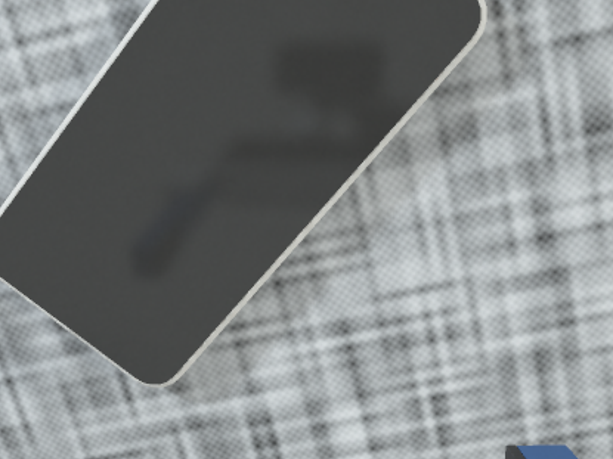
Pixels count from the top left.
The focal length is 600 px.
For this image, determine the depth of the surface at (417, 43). 16 cm
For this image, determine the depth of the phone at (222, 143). 17 cm
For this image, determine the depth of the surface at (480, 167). 18 cm
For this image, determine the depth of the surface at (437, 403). 20 cm
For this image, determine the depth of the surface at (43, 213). 18 cm
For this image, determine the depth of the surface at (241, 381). 20 cm
